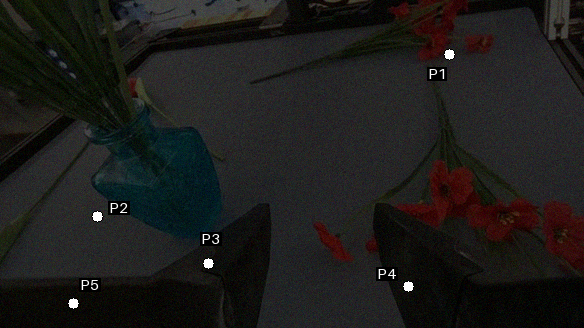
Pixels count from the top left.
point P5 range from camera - 36 mm.
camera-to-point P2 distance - 334 mm.
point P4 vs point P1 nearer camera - Point P4.
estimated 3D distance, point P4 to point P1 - 407 mm.
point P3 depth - 63 mm.
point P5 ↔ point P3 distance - 29 mm.
